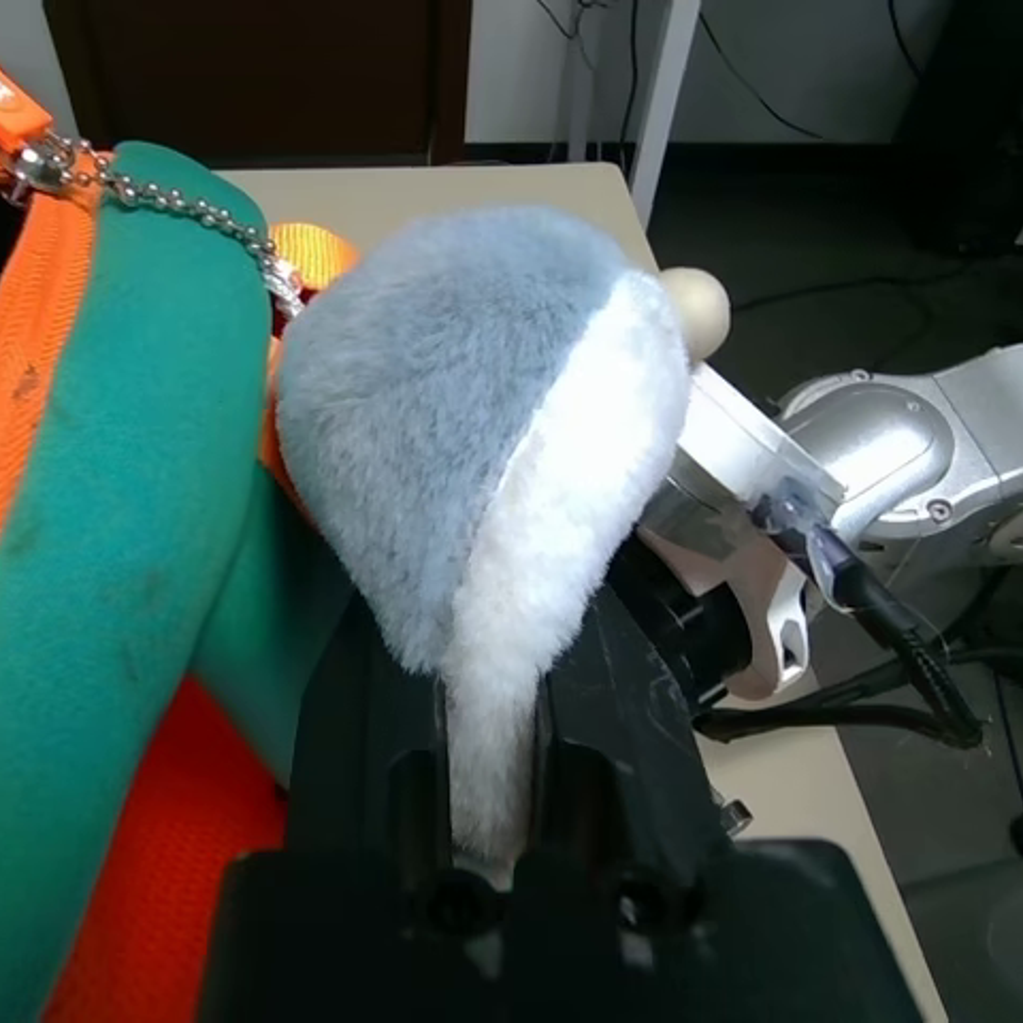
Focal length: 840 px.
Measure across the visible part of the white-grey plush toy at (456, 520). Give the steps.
Physical size: about 4.0 cm
Opposite edges: (283, 453), (603, 577)
Size in the image = sqrt((603 - 283)^2 + (577 - 453)^2) = 343 px
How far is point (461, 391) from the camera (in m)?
0.090
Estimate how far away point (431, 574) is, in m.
0.086
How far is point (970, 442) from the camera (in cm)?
22.5
